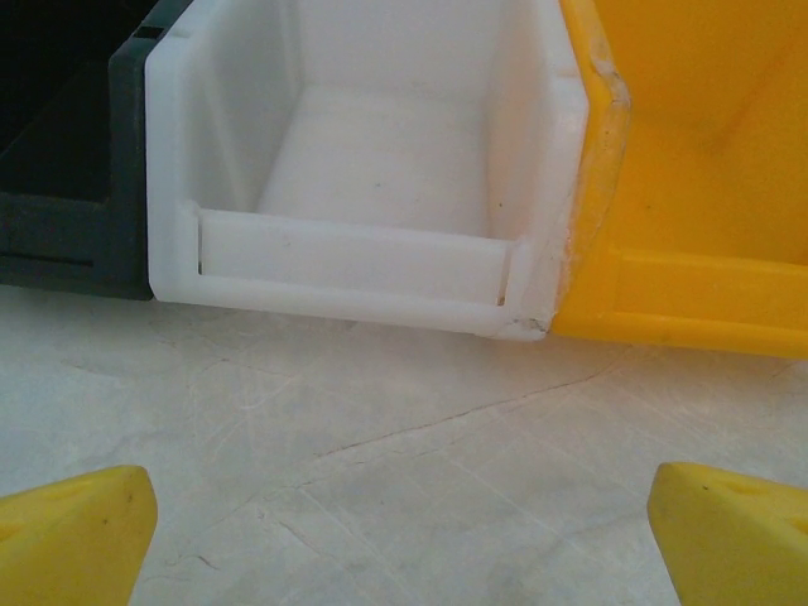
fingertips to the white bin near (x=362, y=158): 7 inches
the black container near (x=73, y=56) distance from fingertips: 12 inches
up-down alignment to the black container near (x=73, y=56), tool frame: up by 3 inches
